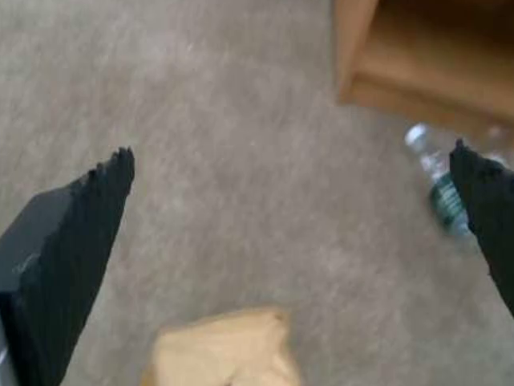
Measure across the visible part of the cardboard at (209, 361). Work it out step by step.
Actual size ≈ 14.4 cm
Edge pixels: (148, 361), (295, 361)
Size in pixels = 295 - 148 = 147 px
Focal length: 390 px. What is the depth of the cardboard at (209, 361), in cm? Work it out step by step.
Distance from the camera = focal length * actual size / size in pixels = 390 * 14.4 / 147 = 38.2 cm
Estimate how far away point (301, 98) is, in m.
0.725
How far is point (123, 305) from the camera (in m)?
0.463
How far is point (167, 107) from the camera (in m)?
0.645
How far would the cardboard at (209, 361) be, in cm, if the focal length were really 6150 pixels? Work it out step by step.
Distance from the camera = focal length * actual size / size in pixels = 6150 * 14.4 / 147 = 602.4 cm
